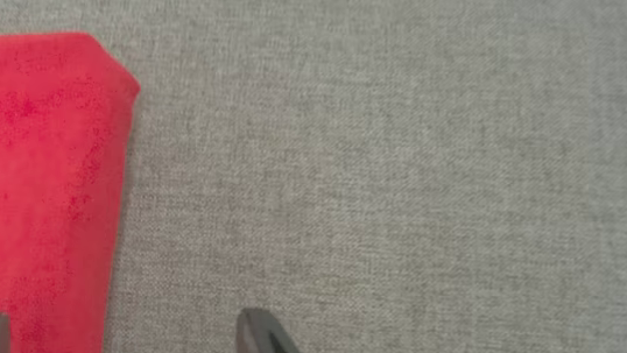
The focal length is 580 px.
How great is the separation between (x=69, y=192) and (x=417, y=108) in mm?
103

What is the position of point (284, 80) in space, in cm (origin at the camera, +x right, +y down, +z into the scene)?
(-0.9, -2.8, 18.3)

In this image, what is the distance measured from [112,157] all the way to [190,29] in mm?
56

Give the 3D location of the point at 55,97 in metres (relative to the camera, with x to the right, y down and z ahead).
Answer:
(-0.065, -0.022, 0.142)

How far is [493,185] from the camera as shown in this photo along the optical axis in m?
0.180

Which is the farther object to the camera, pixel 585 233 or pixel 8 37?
pixel 585 233

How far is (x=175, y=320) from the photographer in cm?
15.0

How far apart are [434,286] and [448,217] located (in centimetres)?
2.0

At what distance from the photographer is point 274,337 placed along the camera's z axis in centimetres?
10.0

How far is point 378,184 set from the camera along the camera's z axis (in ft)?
0.573

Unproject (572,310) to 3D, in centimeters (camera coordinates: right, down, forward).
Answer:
(6.7, 3.6, 17.0)

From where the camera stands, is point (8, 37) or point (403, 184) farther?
point (403, 184)

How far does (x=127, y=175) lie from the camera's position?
16.3 centimetres

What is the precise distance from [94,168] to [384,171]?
0.266ft

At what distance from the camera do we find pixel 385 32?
19.6 centimetres

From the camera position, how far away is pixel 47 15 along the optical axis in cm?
18.1

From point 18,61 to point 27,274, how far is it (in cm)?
5.7

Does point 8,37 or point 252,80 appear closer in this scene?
point 8,37

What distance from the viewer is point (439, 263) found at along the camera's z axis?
16.9 cm

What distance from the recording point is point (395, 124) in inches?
7.21
